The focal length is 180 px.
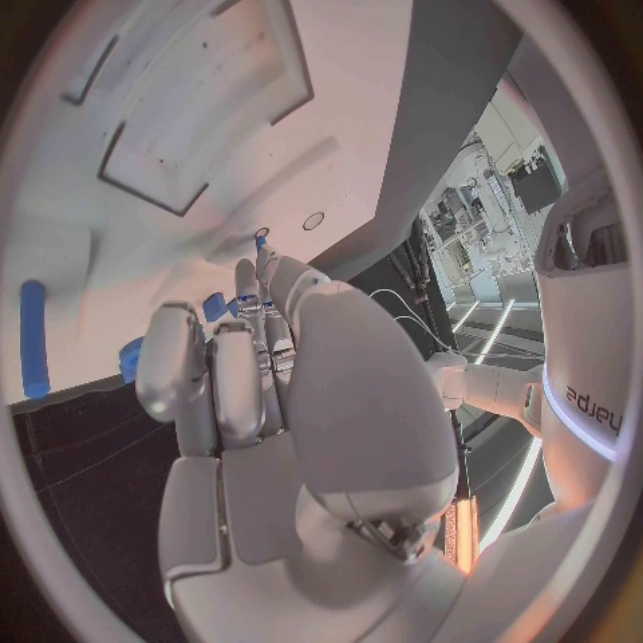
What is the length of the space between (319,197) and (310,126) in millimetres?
62

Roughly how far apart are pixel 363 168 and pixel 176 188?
0.140m

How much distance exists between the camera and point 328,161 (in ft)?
0.346

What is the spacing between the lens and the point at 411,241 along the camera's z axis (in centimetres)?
64.5

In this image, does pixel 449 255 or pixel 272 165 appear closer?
pixel 272 165

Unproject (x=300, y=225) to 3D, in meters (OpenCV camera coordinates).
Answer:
(-0.013, -0.069, 0.157)

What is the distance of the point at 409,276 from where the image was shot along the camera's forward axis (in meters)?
0.653

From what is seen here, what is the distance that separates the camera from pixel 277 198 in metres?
0.111

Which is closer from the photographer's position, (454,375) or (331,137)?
(331,137)

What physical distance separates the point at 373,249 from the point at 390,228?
95 millimetres

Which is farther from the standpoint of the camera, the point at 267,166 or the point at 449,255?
the point at 449,255

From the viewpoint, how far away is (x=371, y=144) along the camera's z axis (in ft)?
0.352

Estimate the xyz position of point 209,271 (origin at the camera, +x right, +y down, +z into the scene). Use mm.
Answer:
(-88, -33, 135)

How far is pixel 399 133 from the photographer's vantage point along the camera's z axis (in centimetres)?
10.6

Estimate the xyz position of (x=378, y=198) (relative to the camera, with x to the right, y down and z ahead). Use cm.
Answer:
(8.0, -12.1, 19.8)

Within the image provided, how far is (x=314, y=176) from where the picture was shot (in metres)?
0.111

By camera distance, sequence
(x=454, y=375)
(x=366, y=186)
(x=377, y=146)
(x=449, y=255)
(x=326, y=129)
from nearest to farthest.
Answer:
(x=326, y=129) → (x=377, y=146) → (x=366, y=186) → (x=454, y=375) → (x=449, y=255)

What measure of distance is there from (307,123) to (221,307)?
0.488 feet

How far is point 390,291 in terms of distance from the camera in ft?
2.134

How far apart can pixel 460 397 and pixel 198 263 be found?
21.80 inches

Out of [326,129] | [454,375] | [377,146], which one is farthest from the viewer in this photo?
[454,375]

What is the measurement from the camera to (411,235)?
0.628 metres

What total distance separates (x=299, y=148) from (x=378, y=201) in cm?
15.6
